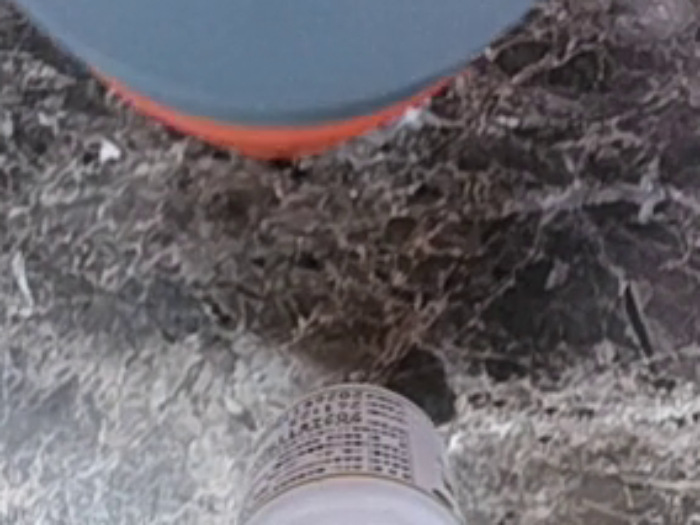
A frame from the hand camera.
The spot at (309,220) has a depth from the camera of one hundred sixty-six millimetres.
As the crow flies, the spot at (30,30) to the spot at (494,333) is one hundred thirteen millimetres.
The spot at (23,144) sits one hundred sixty-one millimetres from the camera.
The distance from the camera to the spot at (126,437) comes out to one hundred sixty-nine millimetres.
